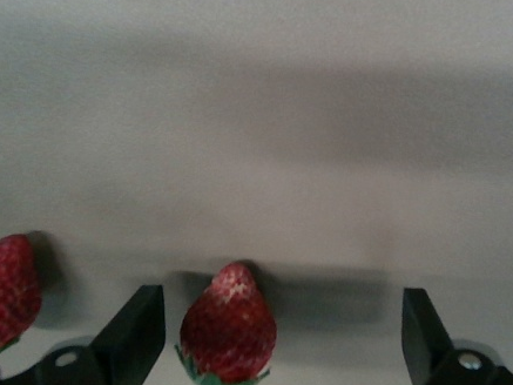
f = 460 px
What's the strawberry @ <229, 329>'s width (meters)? 0.031 m
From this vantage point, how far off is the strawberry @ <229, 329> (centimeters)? 14.1 cm
